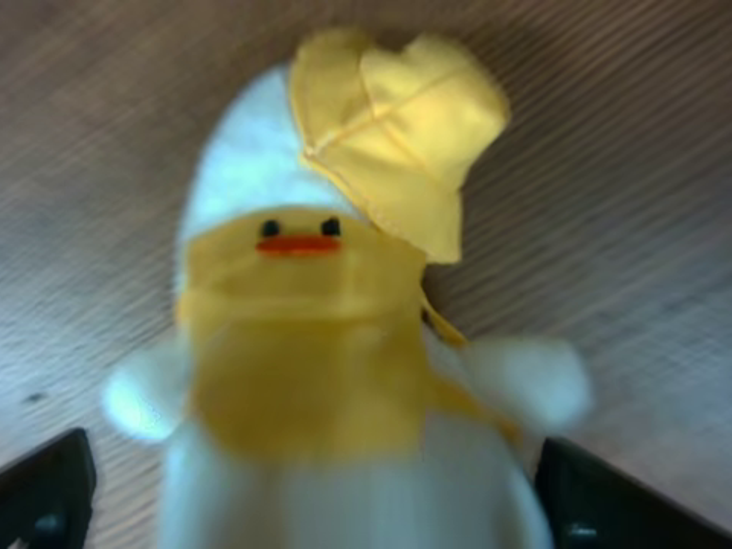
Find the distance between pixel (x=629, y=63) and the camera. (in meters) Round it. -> 0.13 m
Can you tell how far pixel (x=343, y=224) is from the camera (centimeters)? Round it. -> 10 cm
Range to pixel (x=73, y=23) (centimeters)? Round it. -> 13 cm
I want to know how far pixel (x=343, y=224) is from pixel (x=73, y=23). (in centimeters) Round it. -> 10 cm
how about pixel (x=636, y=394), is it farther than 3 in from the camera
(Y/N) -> Y
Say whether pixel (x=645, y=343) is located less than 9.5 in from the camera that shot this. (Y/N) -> Y
